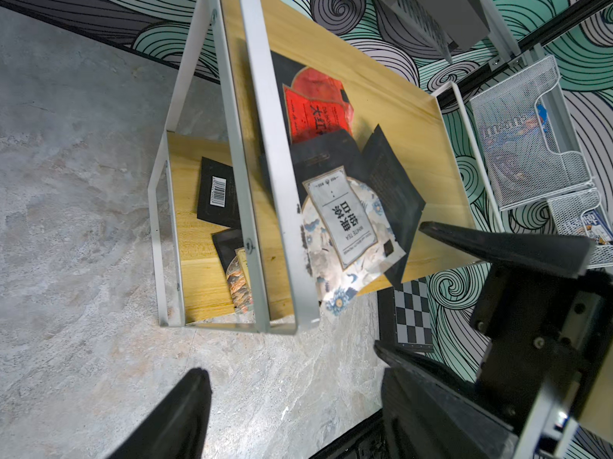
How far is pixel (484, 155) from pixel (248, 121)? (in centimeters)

Best guess: 70.3 centimeters.

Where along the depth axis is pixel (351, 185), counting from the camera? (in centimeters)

It's roughly 16.4 centimeters from the lens.

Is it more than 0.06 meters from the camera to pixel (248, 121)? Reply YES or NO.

YES

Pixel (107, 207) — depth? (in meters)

Depth: 0.364 meters.

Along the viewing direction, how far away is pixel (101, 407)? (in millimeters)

About 308 millimeters from the camera.

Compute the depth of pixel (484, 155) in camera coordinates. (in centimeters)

I'd estimate 65.1 centimeters.

